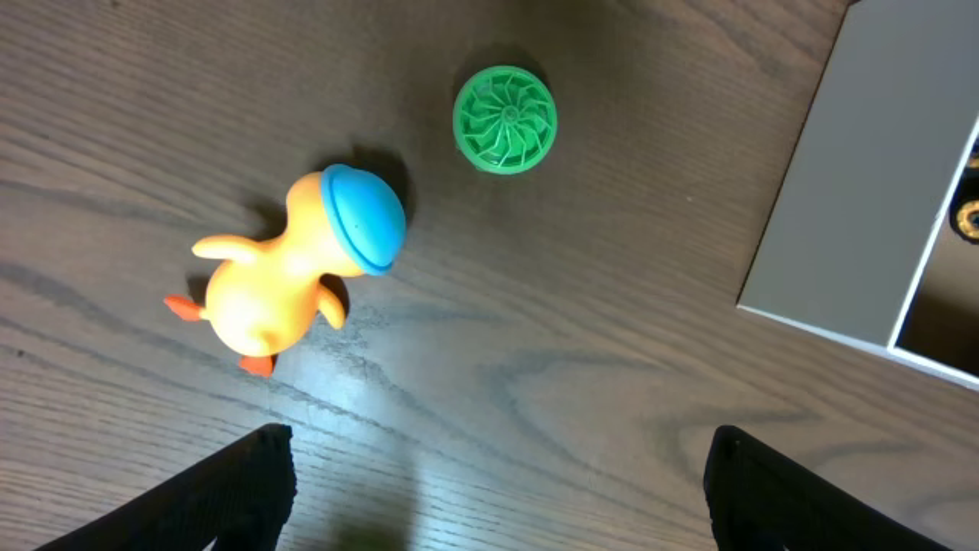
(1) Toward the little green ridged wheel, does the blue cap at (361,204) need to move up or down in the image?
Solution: Up.
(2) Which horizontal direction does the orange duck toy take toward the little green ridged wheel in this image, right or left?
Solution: Right.
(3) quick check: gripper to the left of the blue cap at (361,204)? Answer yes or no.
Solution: No.
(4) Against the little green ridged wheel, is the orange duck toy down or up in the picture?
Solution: Down.
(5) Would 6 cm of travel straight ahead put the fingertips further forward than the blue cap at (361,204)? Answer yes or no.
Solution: No.
